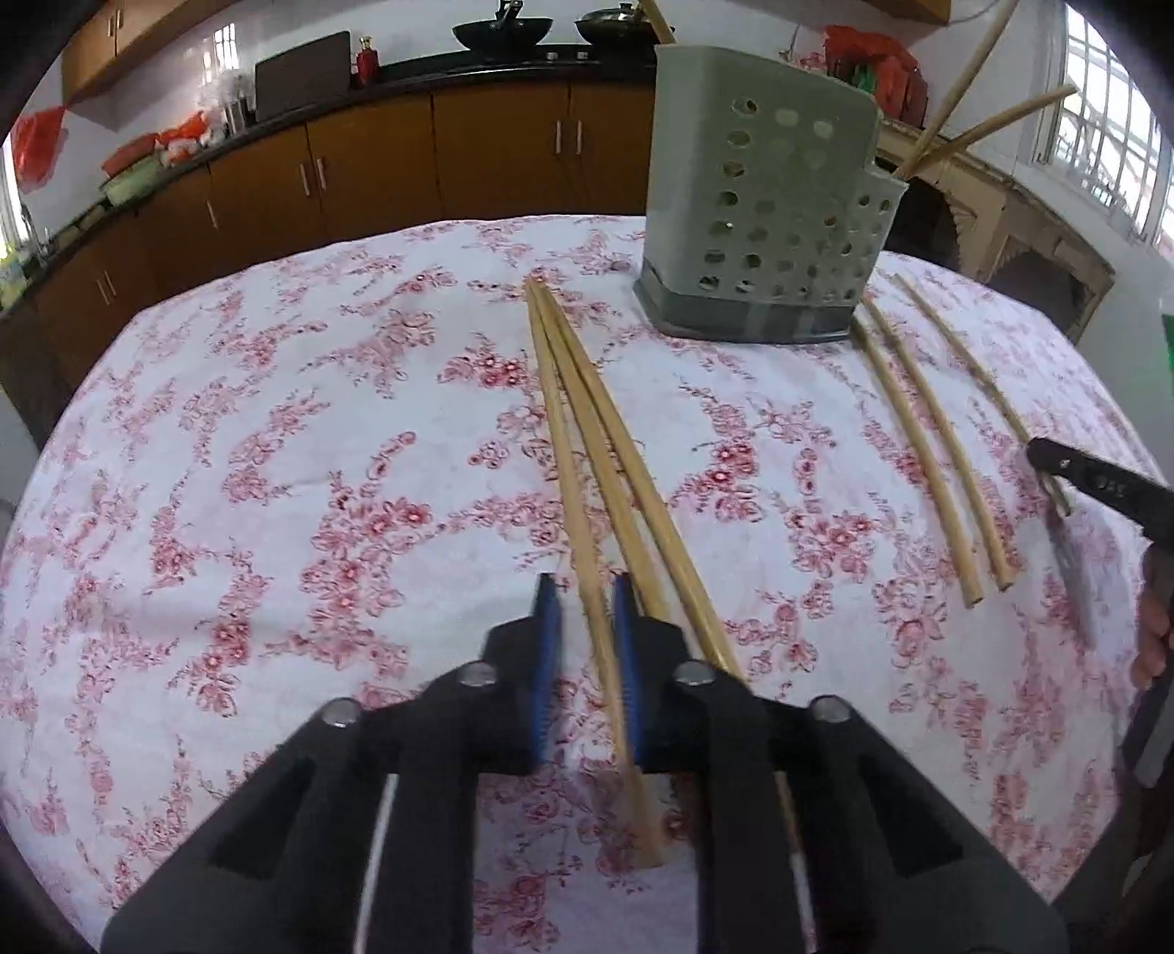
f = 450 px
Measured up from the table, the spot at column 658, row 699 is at 4 cm.
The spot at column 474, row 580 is 0 cm above the table.
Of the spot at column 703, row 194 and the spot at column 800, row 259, the spot at column 800, row 259 is lower.
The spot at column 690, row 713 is 4 cm above the table.
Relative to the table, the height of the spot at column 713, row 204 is 7 cm.
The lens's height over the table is 13 cm.
